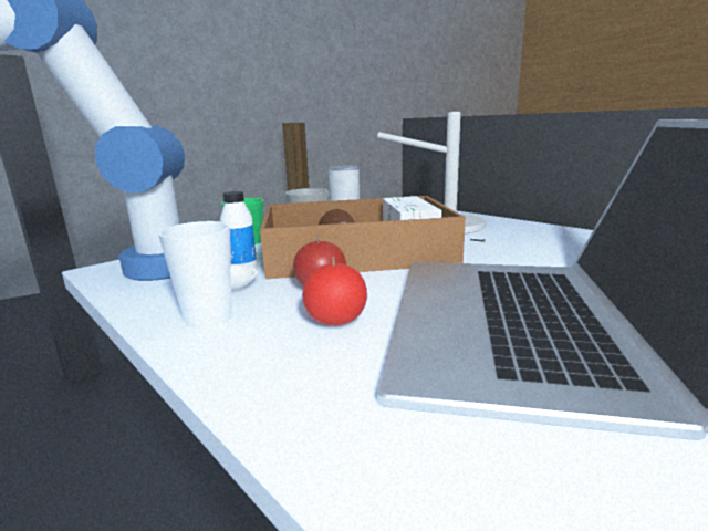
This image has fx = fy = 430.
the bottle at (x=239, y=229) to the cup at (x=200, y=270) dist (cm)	19.0
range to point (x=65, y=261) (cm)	176.3
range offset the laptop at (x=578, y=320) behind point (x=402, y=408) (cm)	10.9
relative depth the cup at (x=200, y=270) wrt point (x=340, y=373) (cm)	6.6
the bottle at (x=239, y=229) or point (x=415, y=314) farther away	bottle at (x=239, y=229)
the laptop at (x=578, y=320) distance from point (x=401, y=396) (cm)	22.8
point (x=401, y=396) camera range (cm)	33.0
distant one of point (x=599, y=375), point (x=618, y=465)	point (x=599, y=375)
